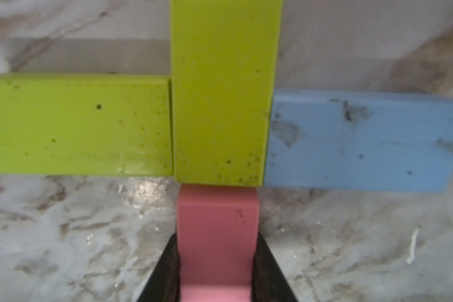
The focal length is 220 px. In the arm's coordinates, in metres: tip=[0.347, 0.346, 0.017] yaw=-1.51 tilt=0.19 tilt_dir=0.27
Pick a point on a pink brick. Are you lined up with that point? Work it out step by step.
Pink brick: at (219, 232)
Going straight down, the gripper lands at: (218, 245)
Error right in the image: about 0.000 m
Error up in the image: about 0.021 m
Image right, in the arm's axes = (cos(yaw), sin(yaw)) = (cos(-1.51), sin(-1.51)) = (0.061, -0.998)
Image up, in the arm's axes = (-sin(yaw), cos(yaw)) = (0.998, 0.061)
Move = error right * image right + error up * image up = 0.000 * (0.061, -0.998) + 0.021 * (0.998, 0.061) = (0.021, 0.001) m
New position = tip + move = (0.347, 0.346) + (0.021, 0.001) = (0.368, 0.347) m
Length of the move = sqrt(0.021^2 + 0.001^2) = 0.021 m
Lined up (within 0.02 m)? 0.021 >= 0.02, so no
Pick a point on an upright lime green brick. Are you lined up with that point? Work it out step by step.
Upright lime green brick: at (223, 65)
Going straight down, the gripper lands at: (218, 245)
Error right in the image: about 0.001 m
Error up in the image: about 0.073 m
Image right, in the arm's axes = (cos(yaw), sin(yaw)) = (cos(-1.51), sin(-1.51)) = (0.061, -0.998)
Image up, in the arm's axes = (-sin(yaw), cos(yaw)) = (0.998, 0.061)
Move = error right * image right + error up * image up = 0.001 * (0.061, -0.998) + 0.073 * (0.998, 0.061) = (0.073, 0.003) m
New position = tip + move = (0.347, 0.346) + (0.073, 0.003) = (0.420, 0.349) m
Length of the move = sqrt(0.073^2 + 0.003^2) = 0.073 m
Lined up (within 0.02 m)? 0.073 >= 0.02, so no
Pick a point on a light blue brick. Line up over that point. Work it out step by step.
Light blue brick: at (363, 142)
Going straight down, the gripper lands at: (218, 245)
Error right in the image: about 0.045 m
Error up in the image: about 0.051 m
Image right, in the arm's axes = (cos(yaw), sin(yaw)) = (cos(-1.51), sin(-1.51)) = (0.061, -0.998)
Image up, in the arm's axes = (-sin(yaw), cos(yaw)) = (0.998, 0.061)
Move = error right * image right + error up * image up = 0.045 * (0.061, -0.998) + 0.051 * (0.998, 0.061) = (0.054, -0.042) m
New position = tip + move = (0.347, 0.346) + (0.054, -0.042) = (0.401, 0.304) m
Length of the move = sqrt(0.054^2 + (-0.042)^2) = 0.068 m
Lined up before moving (within 0.02 m)? 0.068 >= 0.02, so no
